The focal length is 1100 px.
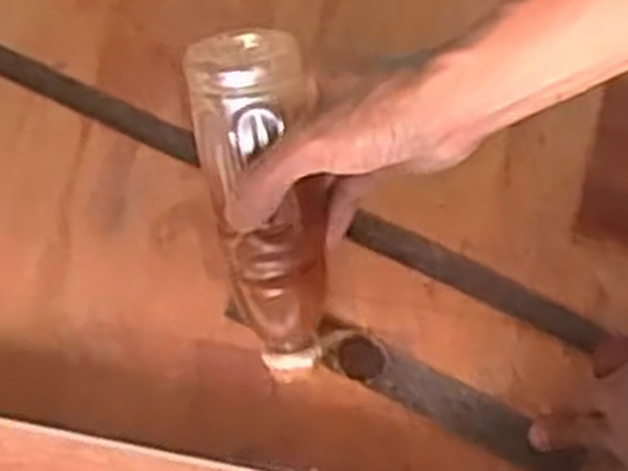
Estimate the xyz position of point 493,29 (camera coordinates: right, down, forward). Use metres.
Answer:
(0.083, -0.095, 0.502)

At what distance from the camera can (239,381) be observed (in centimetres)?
67.0

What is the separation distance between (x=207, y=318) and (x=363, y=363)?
99mm

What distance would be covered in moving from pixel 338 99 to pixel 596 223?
0.210 metres

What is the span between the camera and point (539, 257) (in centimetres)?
66.7

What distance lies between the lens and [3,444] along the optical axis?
0.454 meters

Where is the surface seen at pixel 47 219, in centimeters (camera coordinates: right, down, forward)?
(-16.4, -1.0, 71.5)

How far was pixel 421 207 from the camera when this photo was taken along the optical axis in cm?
67.2

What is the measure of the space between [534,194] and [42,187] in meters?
0.308

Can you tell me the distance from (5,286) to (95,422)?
0.104 meters

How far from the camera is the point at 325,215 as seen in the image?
2.042 ft

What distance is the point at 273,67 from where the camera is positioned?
1.806 ft

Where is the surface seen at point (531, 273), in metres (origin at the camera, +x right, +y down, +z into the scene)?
(0.133, 0.023, 0.662)

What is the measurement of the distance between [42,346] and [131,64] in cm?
18.9

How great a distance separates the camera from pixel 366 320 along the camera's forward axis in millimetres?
670

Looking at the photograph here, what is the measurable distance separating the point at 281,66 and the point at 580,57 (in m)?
0.150

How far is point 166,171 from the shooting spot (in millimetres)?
709

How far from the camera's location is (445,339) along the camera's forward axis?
66.1 cm
